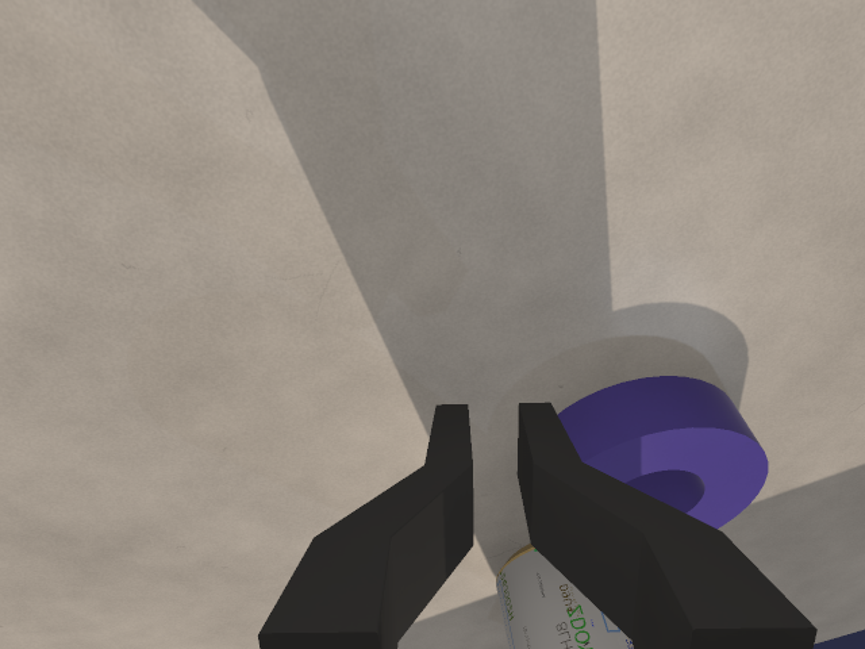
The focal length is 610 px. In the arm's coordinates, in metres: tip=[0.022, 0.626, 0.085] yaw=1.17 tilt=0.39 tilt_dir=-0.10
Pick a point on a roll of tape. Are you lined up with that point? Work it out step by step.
Roll of tape: at (672, 440)
Spot straight below the gripper: (475, 364)
Error right in the picture: about 0.051 m
Error up in the picture: about -0.018 m
Picture right, in the arm's axes = (cos(yaw), sin(yaw)) = (cos(1.17), sin(1.17)) = (0.390, 0.921)
Picture up, in the arm's axes = (-sin(yaw), cos(yaw)) = (-0.921, 0.390)
Move = error right * picture right + error up * picture up = 0.051 * (0.390, 0.921) + (-0.018) * (-0.921, 0.390) = (0.036, 0.040) m
New position = tip + move = (0.022, 0.626) + (0.036, 0.040) = (0.058, 0.666) m
Distance to move = sqrt(0.036^2 + 0.040^2) = 0.054 m
Lined up (within 0.02 m)? 0.054 >= 0.02, so no
